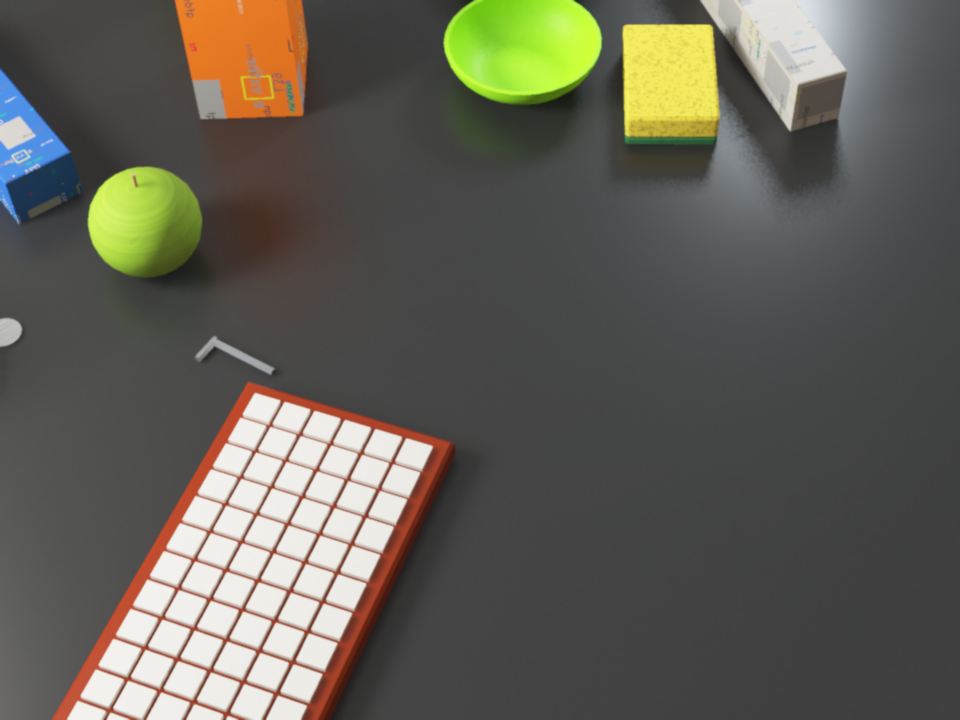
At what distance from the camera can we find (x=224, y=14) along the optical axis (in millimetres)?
1086

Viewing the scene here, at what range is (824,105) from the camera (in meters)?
1.13

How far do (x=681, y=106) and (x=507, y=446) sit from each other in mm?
279

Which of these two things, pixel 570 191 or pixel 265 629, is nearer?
pixel 265 629

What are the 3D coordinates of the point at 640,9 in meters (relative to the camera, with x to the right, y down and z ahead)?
(0.114, -0.249, 1.215)

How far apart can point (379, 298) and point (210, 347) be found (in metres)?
0.11

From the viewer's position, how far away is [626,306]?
1046mm

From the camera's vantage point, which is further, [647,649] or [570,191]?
[570,191]

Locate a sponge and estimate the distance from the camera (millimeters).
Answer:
[670,84], 1131 millimeters

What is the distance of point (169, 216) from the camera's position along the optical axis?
103.0 centimetres

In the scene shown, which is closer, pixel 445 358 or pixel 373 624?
pixel 373 624

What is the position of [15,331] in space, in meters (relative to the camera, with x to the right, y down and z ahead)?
(-0.284, -0.017, 1.045)

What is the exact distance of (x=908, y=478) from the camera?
3.158ft

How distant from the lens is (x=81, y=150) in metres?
1.14

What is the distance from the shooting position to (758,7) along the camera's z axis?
3.768ft

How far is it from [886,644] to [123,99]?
2.054 ft

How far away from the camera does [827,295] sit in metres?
1.05

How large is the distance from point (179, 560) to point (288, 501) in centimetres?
6.7
